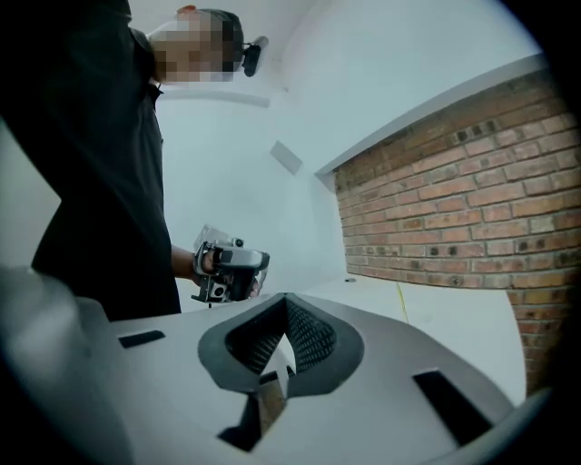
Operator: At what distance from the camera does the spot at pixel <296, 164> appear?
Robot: approx. 34.0 in
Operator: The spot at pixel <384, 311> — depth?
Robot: approx. 15.1 in
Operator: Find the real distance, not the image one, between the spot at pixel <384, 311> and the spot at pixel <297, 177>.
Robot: approx. 32.8 in
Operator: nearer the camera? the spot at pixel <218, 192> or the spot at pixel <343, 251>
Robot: the spot at pixel <218, 192>
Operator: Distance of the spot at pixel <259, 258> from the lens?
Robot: approx. 7.8 in
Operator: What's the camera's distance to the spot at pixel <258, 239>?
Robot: approx. 30.2 in
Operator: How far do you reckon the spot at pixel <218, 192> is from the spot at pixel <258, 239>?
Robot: approx. 14.3 in
